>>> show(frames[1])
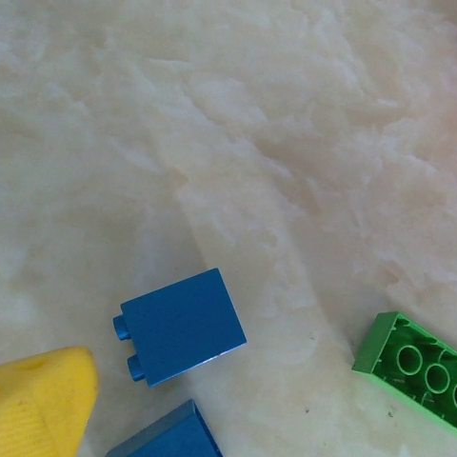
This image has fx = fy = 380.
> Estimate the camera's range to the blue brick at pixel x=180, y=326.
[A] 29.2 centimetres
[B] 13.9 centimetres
B
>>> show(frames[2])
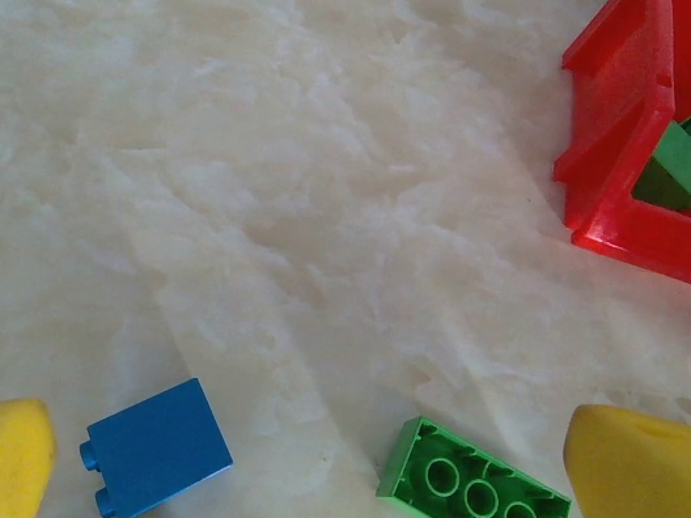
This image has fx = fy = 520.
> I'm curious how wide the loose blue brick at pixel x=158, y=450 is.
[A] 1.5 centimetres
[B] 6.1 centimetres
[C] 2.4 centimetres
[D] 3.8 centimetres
D
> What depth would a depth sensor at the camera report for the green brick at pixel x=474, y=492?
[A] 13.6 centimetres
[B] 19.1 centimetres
B
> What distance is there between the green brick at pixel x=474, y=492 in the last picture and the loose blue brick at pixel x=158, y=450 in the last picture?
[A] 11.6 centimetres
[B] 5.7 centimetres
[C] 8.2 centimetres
A
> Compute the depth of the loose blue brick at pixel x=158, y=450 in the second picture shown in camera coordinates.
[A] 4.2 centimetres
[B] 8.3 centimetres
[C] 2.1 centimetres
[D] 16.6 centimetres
D
